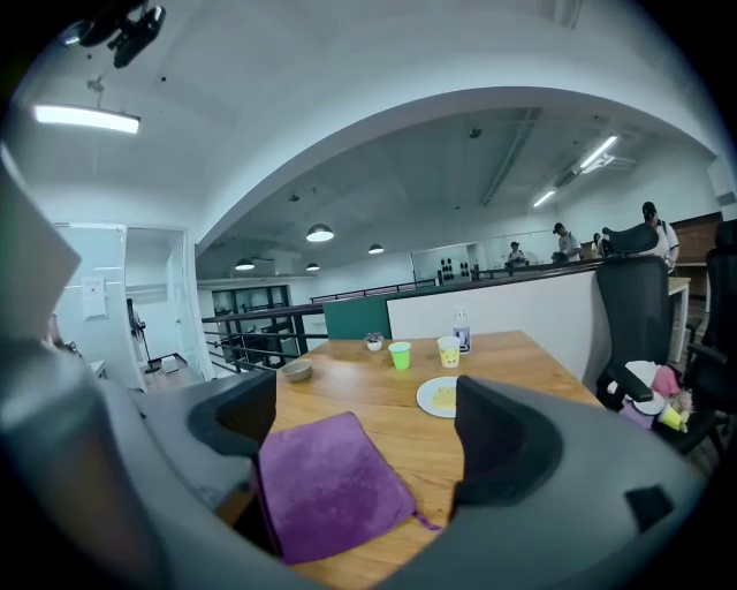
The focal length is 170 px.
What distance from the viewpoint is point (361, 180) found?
282.5cm

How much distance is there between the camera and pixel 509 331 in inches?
24.00

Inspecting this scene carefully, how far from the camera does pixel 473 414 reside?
0.056 meters

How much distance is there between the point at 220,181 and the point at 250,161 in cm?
77.3

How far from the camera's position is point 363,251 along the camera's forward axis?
180.24 inches

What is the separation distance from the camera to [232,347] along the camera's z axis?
1.789m

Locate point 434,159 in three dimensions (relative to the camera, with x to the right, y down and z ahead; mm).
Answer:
(1173, -2282, 2464)

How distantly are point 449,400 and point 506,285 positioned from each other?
0.559 meters

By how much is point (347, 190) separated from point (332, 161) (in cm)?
79.6

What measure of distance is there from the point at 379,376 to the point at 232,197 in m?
2.217

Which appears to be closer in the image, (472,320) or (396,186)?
(472,320)

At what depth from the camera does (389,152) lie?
2272mm

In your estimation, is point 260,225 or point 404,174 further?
point 260,225

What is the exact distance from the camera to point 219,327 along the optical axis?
272.4 cm

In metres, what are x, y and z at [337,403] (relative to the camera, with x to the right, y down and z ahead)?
(-0.076, 0.295, 0.402)

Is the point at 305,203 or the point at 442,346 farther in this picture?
the point at 305,203

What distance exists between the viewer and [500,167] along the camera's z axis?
2.546m

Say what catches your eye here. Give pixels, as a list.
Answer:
- towel [325,485]
